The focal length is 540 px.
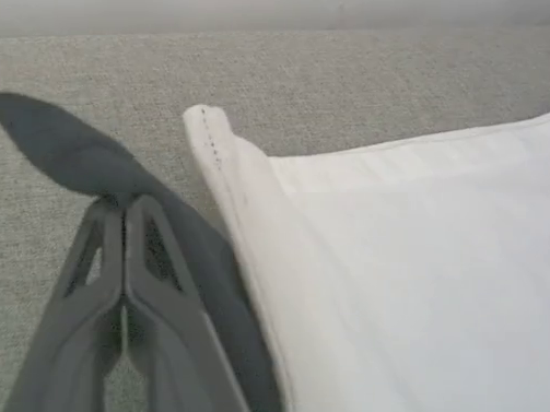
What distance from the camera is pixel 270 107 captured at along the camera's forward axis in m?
0.26

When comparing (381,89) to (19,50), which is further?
(381,89)

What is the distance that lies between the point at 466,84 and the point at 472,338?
0.476ft

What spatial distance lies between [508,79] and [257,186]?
0.18 meters

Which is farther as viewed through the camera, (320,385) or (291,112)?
(291,112)

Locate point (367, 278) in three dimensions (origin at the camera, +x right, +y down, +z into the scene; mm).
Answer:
(34, 27, 228)

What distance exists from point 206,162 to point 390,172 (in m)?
0.09

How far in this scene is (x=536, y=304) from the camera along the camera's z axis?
25.2 cm

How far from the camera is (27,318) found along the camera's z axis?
0.561 feet

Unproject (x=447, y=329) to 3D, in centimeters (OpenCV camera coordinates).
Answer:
(6.3, 4.6, 23.0)

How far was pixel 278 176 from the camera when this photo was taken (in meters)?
0.24

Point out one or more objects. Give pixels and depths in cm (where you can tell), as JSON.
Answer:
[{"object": "white panel", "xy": [538, 324], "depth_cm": 24.7}, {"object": "black cloth", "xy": [59, 144]}]

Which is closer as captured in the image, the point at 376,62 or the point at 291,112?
the point at 291,112

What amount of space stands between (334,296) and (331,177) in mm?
56

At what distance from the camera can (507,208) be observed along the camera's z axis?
273 millimetres

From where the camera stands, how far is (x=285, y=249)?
22.0 cm

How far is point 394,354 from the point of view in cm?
21.6

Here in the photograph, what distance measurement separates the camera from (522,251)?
0.26 m
